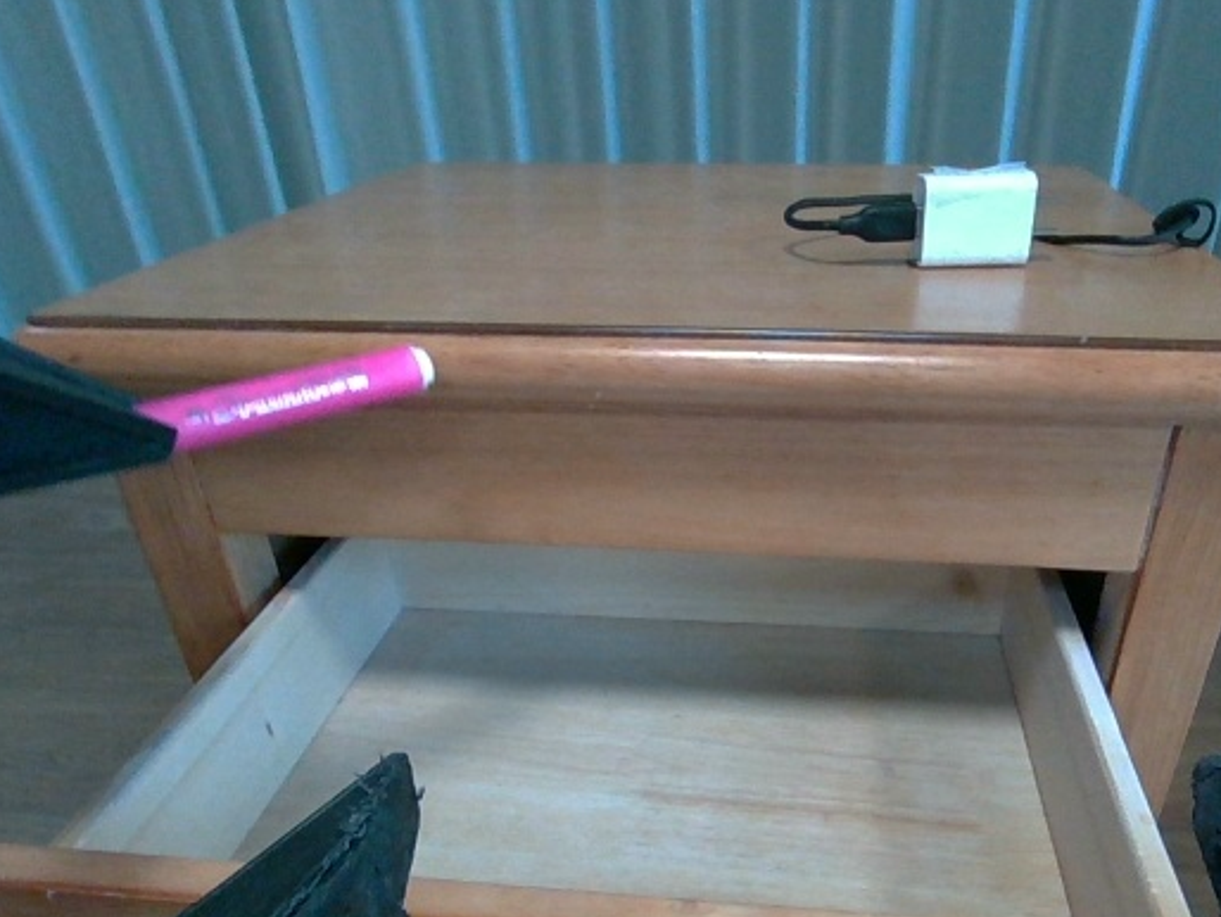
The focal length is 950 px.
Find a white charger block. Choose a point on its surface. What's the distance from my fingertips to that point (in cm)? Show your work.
Where the fingertips would meet: at (786, 780), depth ≈ 10.0 cm
White charger block: at (977, 212), depth ≈ 38.0 cm
Forward = object depth − fingertip depth = 38.0 − 10.0 = 28.0 cm
Right of the fingertips ≈ 9.9 cm
Down from the fingertips ≈ -16.6 cm
Total distance = √(forward² + right² + down²) = √(28.0² + 9.9² + (-16.6)²) = 34.0 cm
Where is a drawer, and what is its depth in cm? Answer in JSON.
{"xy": [801, 823], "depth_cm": 39.7}
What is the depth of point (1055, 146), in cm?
125.6
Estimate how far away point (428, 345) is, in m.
0.329
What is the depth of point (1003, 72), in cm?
121.5
